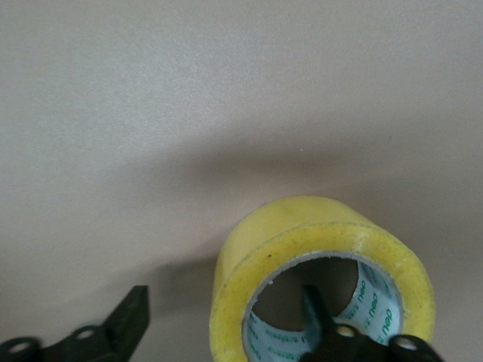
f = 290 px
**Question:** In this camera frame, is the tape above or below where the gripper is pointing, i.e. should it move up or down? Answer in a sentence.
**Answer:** From the wrist cam's viewpoint, getting the tool on the tape means going up.

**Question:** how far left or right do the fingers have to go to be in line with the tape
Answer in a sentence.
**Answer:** To be in line with the tape, the fingertips should slide 3.2 cm to the right.

